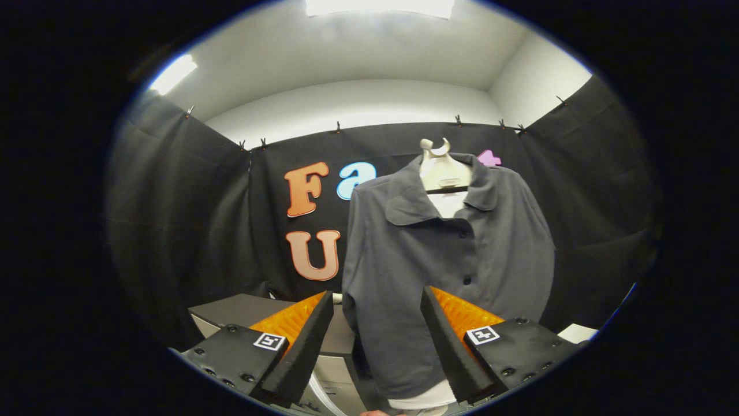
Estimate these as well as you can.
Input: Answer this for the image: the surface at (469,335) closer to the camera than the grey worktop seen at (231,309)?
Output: yes
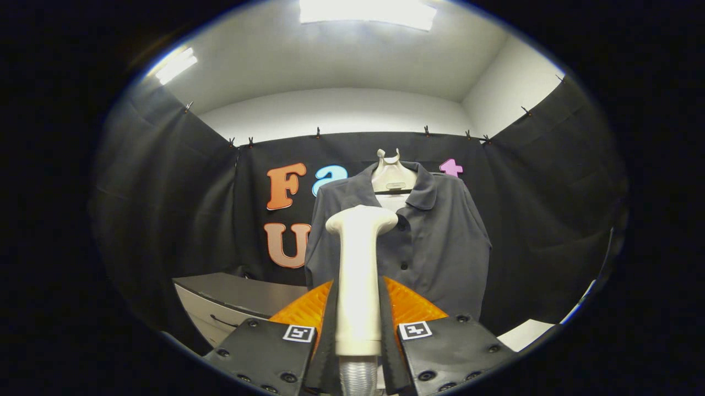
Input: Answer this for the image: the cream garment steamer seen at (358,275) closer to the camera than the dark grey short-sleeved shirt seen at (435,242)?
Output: yes
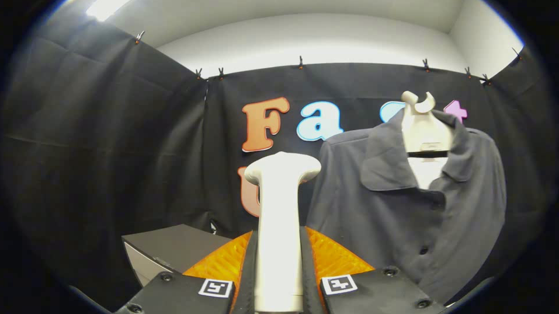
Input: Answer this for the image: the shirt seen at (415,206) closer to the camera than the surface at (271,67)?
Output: yes
